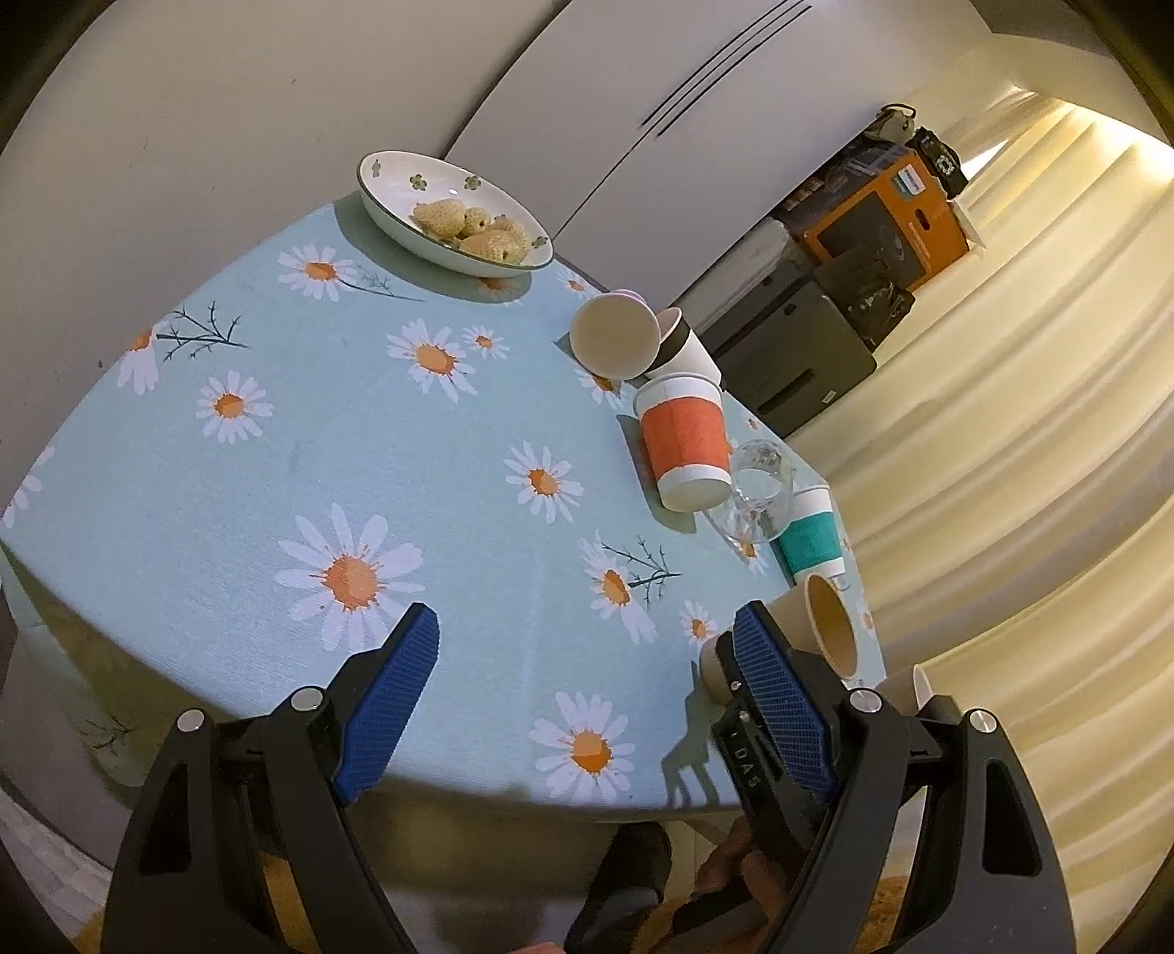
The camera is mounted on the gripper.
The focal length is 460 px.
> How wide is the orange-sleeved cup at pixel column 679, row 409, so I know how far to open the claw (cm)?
6.1
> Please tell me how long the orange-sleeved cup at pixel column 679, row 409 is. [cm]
10.7
